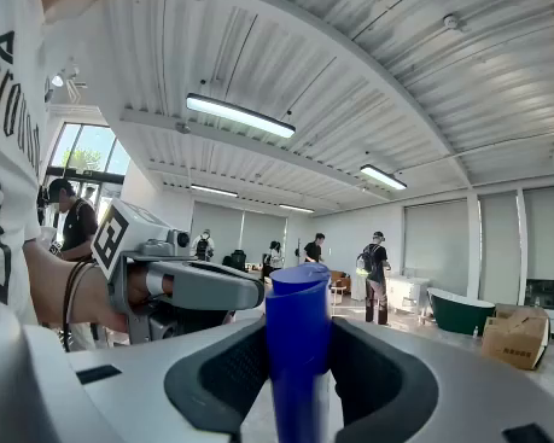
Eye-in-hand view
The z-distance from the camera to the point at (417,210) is 371.3 centimetres.
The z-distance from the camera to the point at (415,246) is 361.1 centimetres.
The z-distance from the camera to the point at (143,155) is 345.1 centimetres.
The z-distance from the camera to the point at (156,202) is 523.0 centimetres.
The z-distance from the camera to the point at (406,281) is 321.7 centimetres.
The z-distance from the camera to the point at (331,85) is 158.0 centimetres.
